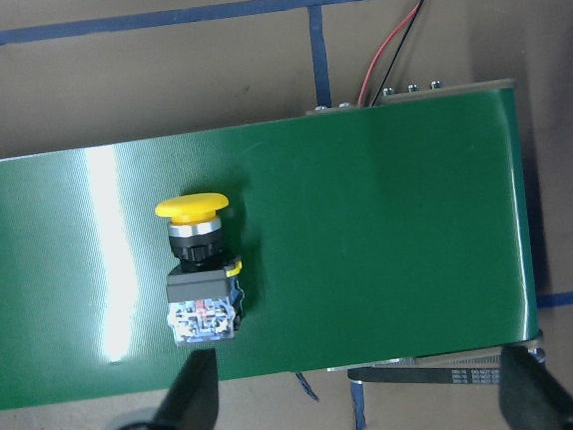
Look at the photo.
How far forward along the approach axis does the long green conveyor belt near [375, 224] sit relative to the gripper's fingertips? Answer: That'd be 118 mm.
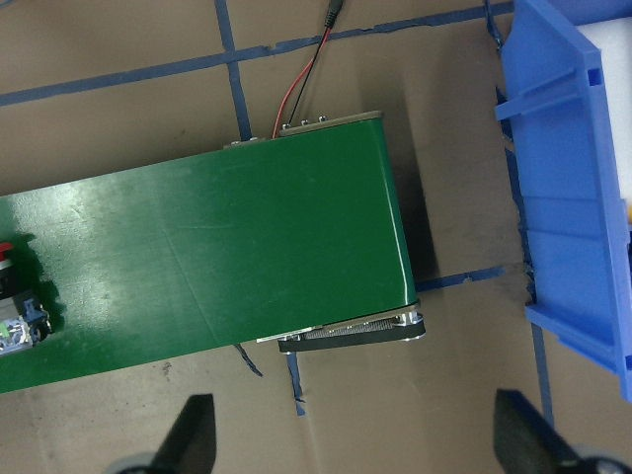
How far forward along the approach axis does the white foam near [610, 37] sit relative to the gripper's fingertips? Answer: That'd be 258 mm.
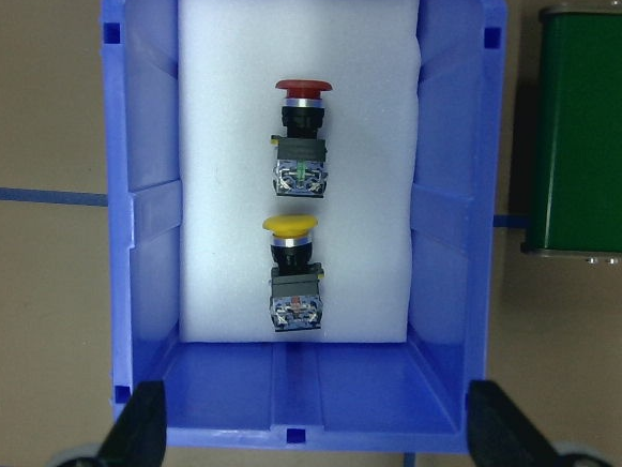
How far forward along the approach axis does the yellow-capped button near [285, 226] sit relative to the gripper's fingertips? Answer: That'd be 182 mm.
